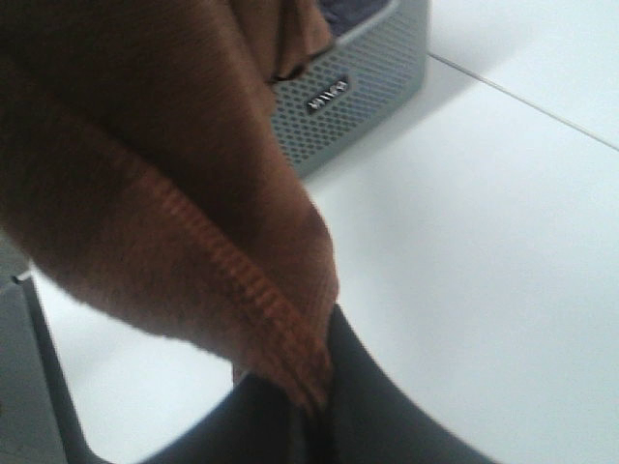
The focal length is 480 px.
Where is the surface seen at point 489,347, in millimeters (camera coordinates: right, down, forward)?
(153, 112, 414)

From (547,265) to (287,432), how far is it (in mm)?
437

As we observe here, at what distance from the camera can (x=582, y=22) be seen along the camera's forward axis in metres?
0.609

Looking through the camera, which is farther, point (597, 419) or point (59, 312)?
point (59, 312)

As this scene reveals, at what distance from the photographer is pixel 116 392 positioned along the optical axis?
0.475m

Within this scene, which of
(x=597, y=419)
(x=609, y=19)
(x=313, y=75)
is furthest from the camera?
(x=609, y=19)

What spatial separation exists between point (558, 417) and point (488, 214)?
19.2cm

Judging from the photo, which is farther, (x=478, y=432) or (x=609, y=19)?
(x=609, y=19)

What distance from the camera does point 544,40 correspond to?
0.607 meters

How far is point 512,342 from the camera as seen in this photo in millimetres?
413

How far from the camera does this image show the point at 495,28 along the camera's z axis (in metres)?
0.642

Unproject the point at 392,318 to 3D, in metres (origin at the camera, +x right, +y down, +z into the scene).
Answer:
(0.076, 0.095, 0.447)

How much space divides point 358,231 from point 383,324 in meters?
0.108

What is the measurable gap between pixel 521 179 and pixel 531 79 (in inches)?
5.87

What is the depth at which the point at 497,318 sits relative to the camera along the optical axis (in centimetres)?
42.7

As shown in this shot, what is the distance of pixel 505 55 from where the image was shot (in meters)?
0.609

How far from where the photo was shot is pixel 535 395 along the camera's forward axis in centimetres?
38.8

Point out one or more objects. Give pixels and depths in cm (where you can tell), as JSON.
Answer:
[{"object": "towel", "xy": [145, 175]}, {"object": "basket", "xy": [368, 88], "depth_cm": 53.1}]
